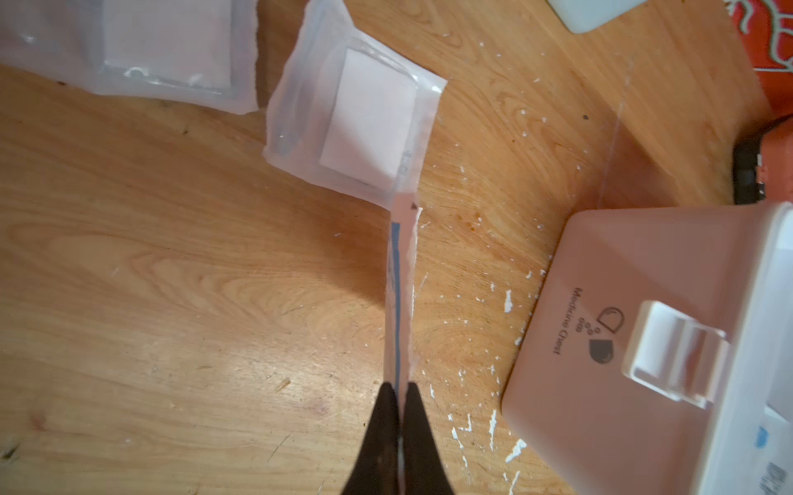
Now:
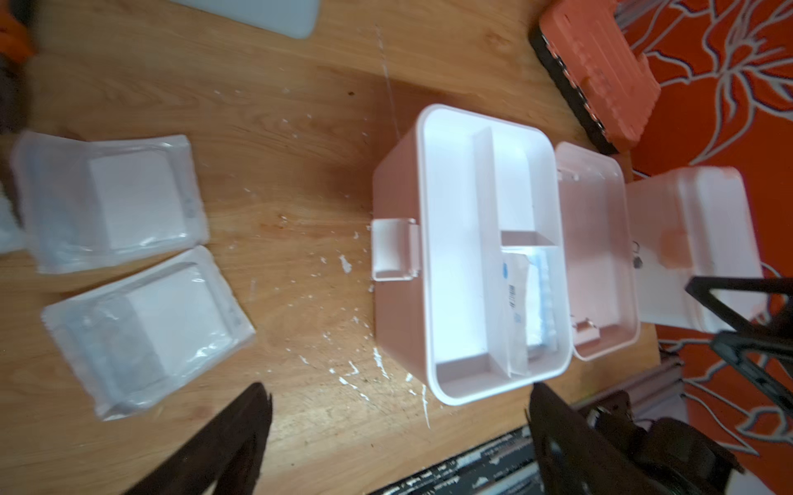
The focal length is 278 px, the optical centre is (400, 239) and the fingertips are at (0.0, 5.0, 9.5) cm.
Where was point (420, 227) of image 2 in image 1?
[733, 349]
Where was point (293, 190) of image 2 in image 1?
[499, 193]
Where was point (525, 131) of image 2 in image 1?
out of view
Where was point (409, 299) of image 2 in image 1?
[660, 421]
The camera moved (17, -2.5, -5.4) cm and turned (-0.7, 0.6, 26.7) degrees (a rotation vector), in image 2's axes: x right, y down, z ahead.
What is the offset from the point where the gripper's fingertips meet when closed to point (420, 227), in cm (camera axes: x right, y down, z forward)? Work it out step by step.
Match in image 1: (733, 349)
Lens distortion: small
Without the rotation = (733, 349) rotated by (0.7, -0.6, -26.7) degrees = (738, 186)
Disparity in x = 738 - 420 = 318 px
Pixels from centre = 738 - 400 = 338 px
Depth = (focal length * move right - pixels from centre * move ahead) / disparity = (278 * 17 - 338 * (-5.4)) / 318 = (4726 - (-1825.2)) / 318 = 6551.2 / 318 = 20.6 cm
Right of the camera = (x - centre x) * depth / focal length = (420 - 400) * 20.6 / 278 = 1.5 cm
Down from the camera = (y - centre y) * depth / focal length = (227 - 239) * 20.6 / 278 = -0.9 cm
Offset = (right, down, depth) - fingertips = (1.5, -0.9, 20.6) - (0.0, 5.0, 9.5) = (1.5, -5.9, 11.1) cm
Between the fingers? no
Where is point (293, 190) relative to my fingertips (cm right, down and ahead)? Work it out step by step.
Match in image 1: (499, 193)
Lens distortion: small
Without the rotation = (499, 193) rotated by (0.7, -0.6, -26.7) degrees = (464, 151)
Disparity in x = 464 - 293 = 171 px
Pixels from centre = 464 - 400 = 64 px
Depth = (focal length * move right - pixels from centre * move ahead) / disparity = (278 * 17 - 64 * (-5.4)) / 171 = (4726 - (-345.6)) / 171 = 5071.6 / 171 = 29.7 cm
Right of the camera ~ -11.4 cm
Down from the camera ~ -4.9 cm
Offset = (right, down, depth) - fingertips = (-11.4, -4.9, 29.7) - (0.0, 5.0, 9.5) = (-11.4, -9.9, 20.2) cm
Between the fingers? no
